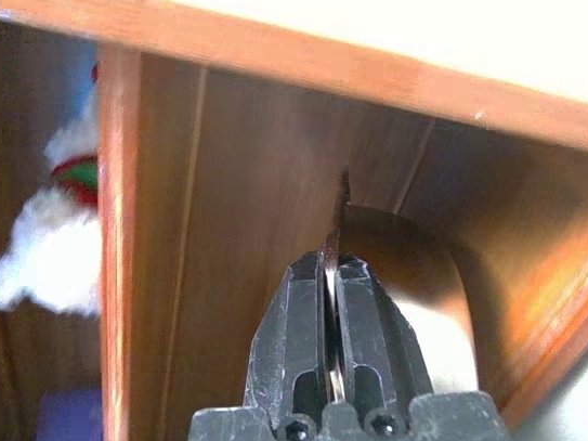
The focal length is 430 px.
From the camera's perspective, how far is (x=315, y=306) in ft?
0.281

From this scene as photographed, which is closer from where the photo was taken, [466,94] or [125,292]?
[466,94]

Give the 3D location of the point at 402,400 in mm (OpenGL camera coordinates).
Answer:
(18, -29, -68)

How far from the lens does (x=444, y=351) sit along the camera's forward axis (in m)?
0.114

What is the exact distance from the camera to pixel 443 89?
9.3cm

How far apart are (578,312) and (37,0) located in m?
0.159

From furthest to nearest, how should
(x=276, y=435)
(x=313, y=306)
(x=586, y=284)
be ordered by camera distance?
1. (x=586, y=284)
2. (x=313, y=306)
3. (x=276, y=435)

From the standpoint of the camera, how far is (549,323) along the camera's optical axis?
0.431 feet

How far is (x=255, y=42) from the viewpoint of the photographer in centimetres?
8.8

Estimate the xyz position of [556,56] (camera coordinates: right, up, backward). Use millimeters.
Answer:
(74, 47, -124)

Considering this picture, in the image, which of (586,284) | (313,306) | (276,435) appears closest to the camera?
(276,435)

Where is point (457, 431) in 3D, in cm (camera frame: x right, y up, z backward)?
(2.4, -3.1, -6.1)

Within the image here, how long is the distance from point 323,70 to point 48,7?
58 mm

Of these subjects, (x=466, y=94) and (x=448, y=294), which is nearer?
(x=466, y=94)

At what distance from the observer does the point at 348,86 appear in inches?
3.63

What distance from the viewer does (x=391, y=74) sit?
91 mm

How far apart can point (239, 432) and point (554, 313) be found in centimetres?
11.1

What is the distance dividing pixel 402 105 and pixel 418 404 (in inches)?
2.46

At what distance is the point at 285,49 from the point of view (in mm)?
88

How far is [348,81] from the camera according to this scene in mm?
91

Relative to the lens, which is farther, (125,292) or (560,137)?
(125,292)

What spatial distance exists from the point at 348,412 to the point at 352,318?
20mm

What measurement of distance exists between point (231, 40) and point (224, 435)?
74mm
